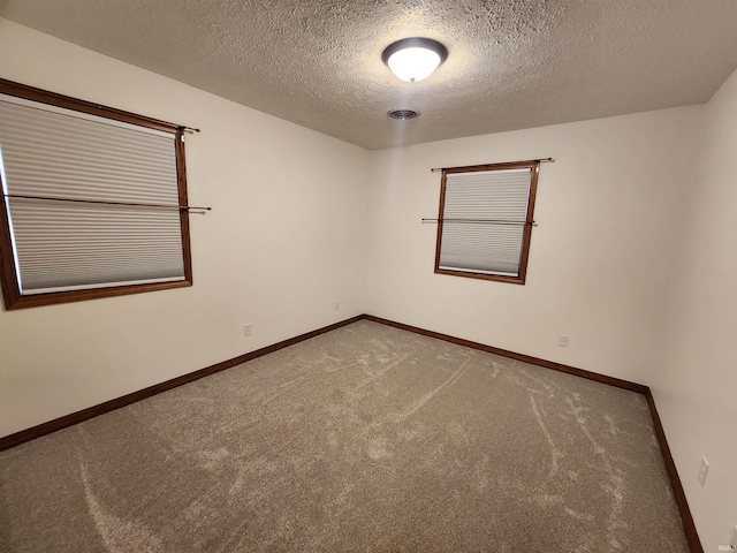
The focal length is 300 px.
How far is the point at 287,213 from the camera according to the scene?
3.30m

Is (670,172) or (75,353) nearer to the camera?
(75,353)

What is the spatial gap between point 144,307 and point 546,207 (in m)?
3.76

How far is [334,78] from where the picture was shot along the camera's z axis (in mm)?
2172

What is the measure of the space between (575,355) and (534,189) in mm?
1743

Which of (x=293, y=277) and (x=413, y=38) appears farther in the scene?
(x=293, y=277)

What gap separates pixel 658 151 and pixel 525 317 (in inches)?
71.7

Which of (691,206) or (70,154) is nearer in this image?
(70,154)

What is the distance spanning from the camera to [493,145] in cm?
328

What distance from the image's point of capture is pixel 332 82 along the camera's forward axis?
222 cm

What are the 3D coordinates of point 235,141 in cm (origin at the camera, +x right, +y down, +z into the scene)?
(-122, -124, 272)

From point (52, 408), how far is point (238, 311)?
139 cm

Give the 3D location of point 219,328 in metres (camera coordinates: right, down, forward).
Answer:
(-1.43, 0.50, 2.83)

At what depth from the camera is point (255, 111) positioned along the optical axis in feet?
9.28

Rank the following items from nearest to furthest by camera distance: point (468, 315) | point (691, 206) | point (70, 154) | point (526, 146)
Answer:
point (70, 154) < point (691, 206) < point (526, 146) < point (468, 315)

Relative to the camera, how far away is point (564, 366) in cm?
306

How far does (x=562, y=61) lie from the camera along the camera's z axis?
1.83 m

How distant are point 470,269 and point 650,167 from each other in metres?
1.78

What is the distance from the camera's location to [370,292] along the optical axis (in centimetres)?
458

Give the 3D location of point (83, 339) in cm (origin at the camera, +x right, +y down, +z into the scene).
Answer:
(-198, 44, 205)

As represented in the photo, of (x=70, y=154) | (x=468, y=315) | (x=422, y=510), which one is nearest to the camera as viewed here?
(x=422, y=510)

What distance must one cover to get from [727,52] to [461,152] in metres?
2.07

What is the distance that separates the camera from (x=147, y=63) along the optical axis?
2070 mm
